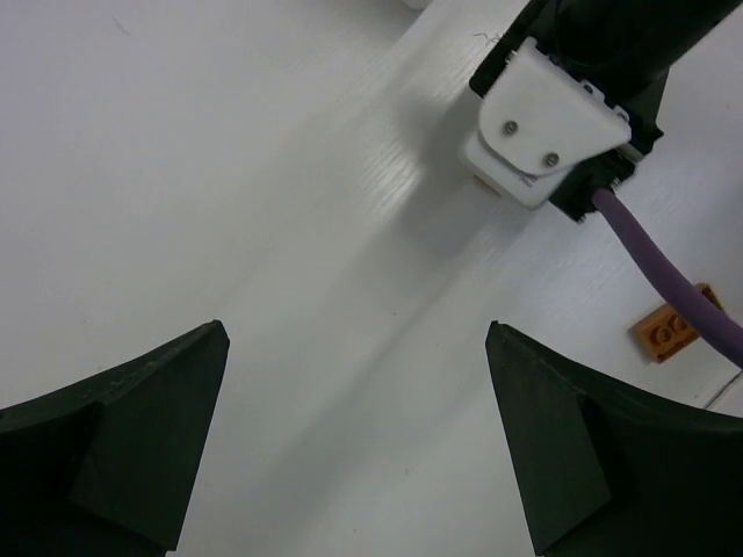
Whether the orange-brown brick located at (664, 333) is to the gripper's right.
Yes.
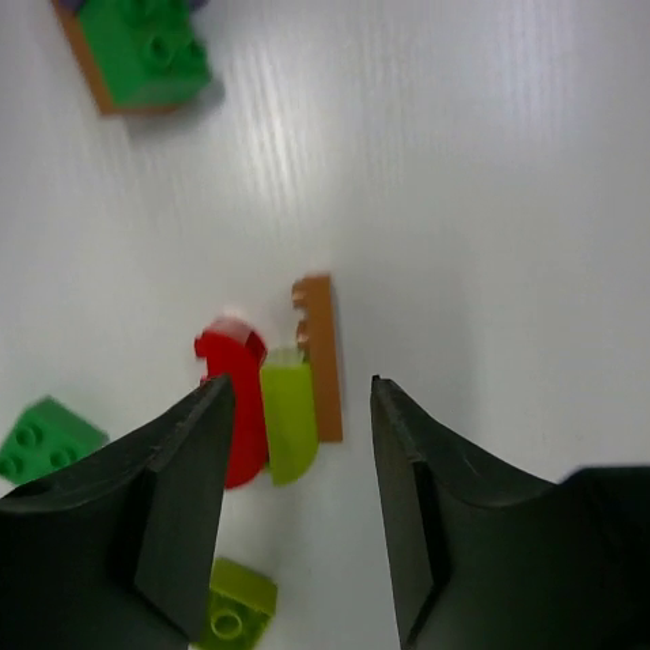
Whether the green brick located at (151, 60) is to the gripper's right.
No.
